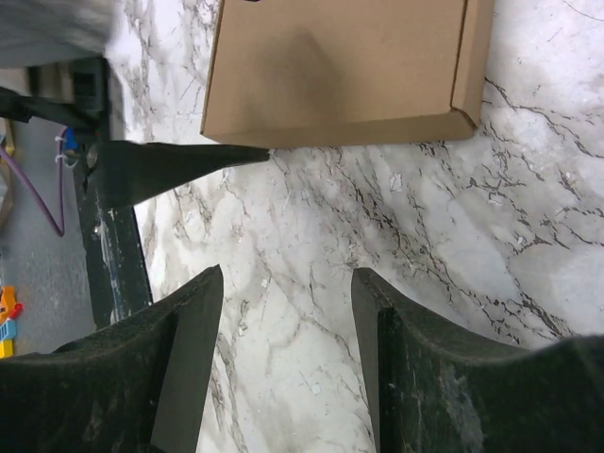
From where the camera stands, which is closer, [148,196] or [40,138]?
[148,196]

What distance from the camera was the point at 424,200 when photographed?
0.680 feet

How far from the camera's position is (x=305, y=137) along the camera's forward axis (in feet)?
0.793

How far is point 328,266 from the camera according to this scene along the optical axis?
0.800ft

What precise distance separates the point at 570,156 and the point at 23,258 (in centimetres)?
81.3

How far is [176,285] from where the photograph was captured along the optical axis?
1.150 feet

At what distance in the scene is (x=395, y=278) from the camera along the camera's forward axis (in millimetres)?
214

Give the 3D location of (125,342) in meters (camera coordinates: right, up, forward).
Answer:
(-0.037, -0.023, 0.076)

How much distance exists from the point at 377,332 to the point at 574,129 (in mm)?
140

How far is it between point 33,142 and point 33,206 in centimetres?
12.7

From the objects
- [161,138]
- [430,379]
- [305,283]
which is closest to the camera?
[430,379]

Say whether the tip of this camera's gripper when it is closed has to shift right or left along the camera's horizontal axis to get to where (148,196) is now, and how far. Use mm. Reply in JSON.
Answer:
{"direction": "left", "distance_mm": 53}

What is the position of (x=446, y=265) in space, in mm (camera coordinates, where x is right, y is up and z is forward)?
(76, -20, 196)

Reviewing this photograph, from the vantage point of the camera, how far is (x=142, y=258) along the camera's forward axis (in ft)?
1.304

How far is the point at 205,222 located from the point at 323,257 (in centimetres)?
13.4

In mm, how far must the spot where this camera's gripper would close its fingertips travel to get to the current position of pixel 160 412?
75

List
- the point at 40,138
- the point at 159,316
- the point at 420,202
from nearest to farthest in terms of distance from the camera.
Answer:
the point at 159,316, the point at 420,202, the point at 40,138

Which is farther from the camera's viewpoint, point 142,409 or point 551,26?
point 551,26

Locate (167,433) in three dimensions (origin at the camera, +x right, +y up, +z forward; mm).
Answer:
(-32, -48, 87)

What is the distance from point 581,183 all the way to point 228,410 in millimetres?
276

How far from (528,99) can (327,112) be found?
102 mm

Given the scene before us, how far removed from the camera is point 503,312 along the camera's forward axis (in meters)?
0.177

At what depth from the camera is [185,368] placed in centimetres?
10.0

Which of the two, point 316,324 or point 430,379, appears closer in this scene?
point 430,379

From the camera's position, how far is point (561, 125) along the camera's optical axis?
6.66 inches

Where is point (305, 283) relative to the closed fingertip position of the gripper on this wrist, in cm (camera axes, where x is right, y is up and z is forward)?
(0.8, -2.0, 10.5)

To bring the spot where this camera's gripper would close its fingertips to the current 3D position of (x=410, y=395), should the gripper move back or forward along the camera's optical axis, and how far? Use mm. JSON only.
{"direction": "back", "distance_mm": 74}
